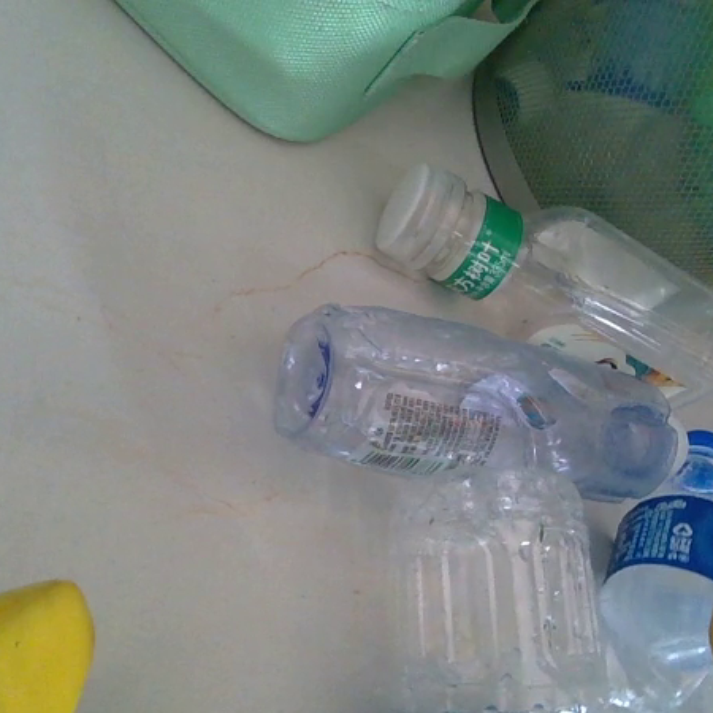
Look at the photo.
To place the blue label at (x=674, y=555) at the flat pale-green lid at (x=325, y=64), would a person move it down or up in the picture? up
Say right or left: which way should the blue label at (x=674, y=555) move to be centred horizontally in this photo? left
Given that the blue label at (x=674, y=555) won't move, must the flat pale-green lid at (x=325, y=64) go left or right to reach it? right
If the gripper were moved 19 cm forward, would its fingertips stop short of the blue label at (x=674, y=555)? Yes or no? no
